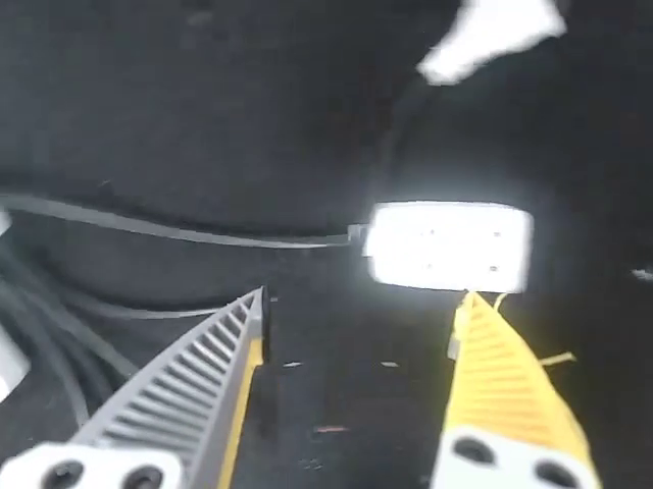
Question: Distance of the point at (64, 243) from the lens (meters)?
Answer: It's roughly 0.185 meters from the lens.

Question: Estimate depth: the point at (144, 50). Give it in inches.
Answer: I'd estimate 6.8 inches.

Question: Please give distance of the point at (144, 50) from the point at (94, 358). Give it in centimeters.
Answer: approx 12.4 centimeters

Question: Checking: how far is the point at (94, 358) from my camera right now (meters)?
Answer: Somewhere near 0.192 meters.

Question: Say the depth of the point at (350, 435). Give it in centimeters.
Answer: Looks like 19.7 centimeters.

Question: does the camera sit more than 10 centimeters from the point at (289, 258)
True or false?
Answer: True

